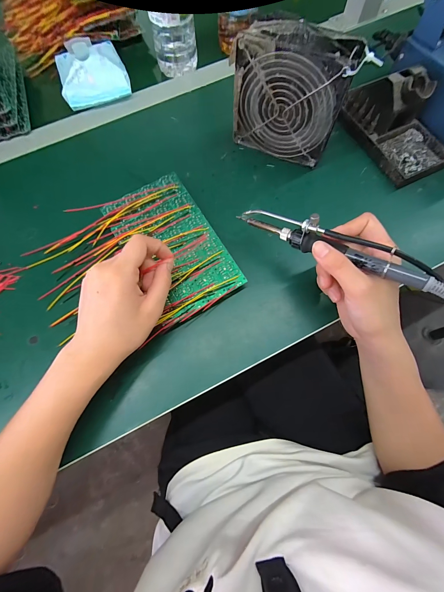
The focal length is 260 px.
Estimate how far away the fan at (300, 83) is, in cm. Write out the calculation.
Edge pixels: (301, 19), (301, 165)
Real size: about 16.7 cm
Apparent size = 165 - 19 = 146 px
Distance = focal length * real size / apparent size = 260 * 16.7 / 146 = 29.7 cm
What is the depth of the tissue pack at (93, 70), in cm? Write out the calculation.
Edge pixels: (80, 37), (98, 106)
Real size: about 10.5 cm
Apparent size = sqrt((98 - 80)^2 + (106 - 37)^2) = 71 px
Distance = focal length * real size / apparent size = 260 * 10.5 / 71 = 38.5 cm
